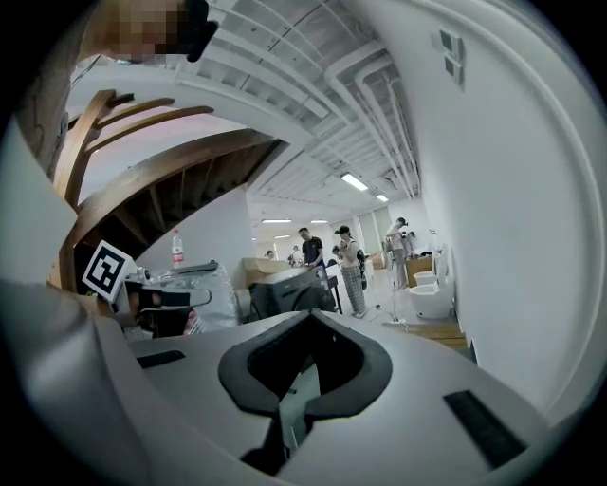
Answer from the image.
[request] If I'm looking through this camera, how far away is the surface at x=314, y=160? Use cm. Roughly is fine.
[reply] I'd estimate 238 cm.
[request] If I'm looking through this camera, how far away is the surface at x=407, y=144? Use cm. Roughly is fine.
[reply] I'd estimate 161 cm.
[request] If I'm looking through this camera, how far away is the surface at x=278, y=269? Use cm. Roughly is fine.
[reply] I'd estimate 195 cm.
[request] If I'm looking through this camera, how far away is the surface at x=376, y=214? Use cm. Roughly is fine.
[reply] I'd estimate 481 cm.
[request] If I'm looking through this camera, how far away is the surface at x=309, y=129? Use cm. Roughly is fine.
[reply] I'd estimate 144 cm.
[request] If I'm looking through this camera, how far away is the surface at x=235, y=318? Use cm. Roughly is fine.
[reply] I'd estimate 77 cm.
